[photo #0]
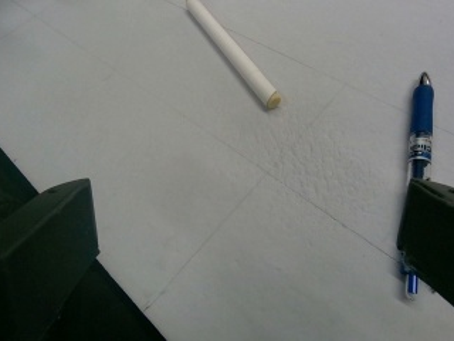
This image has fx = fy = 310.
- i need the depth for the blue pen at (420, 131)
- about 190 millimetres
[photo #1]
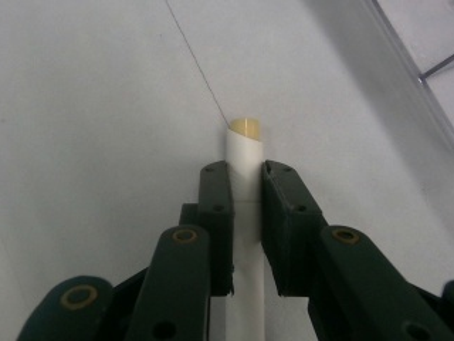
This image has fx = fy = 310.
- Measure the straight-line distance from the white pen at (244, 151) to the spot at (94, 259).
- about 66 millimetres
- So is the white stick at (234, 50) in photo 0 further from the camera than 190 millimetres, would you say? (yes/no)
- yes
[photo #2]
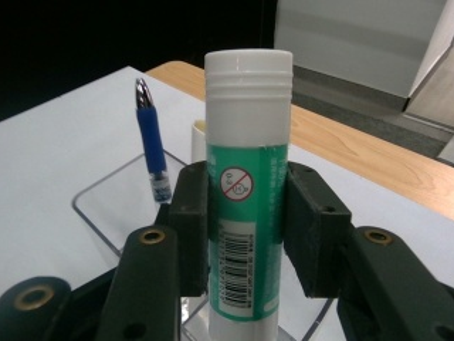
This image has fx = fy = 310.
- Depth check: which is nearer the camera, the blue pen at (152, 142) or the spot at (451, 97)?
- the blue pen at (152, 142)
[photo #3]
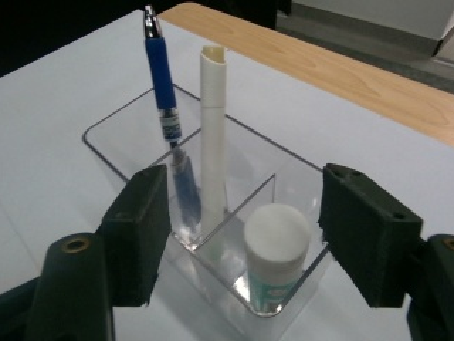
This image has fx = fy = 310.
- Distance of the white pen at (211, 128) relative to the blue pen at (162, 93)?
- about 43 millimetres
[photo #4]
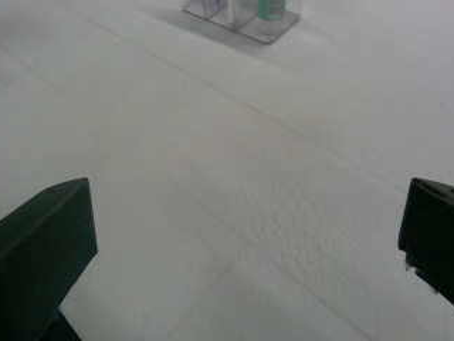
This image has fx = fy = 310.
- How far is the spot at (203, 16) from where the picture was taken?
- about 336 millimetres
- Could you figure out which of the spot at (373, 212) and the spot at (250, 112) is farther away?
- the spot at (250, 112)
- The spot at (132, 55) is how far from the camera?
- about 317 millimetres
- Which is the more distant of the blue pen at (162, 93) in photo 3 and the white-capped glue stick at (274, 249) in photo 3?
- the blue pen
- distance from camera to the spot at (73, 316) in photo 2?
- about 61 millimetres
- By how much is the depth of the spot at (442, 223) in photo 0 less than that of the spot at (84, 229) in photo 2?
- 194 millimetres
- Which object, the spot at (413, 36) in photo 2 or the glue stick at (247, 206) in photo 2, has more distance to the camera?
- the spot at (413, 36) in photo 2
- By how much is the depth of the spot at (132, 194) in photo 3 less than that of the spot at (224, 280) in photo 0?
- 90 millimetres
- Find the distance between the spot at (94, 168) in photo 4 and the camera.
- about 245 millimetres
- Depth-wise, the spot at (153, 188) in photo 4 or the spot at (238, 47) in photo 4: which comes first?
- the spot at (153, 188) in photo 4
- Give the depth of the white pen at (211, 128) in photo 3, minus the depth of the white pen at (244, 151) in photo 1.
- 65 millimetres
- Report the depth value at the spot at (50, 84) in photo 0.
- about 262 millimetres
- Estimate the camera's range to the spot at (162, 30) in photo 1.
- about 117 millimetres
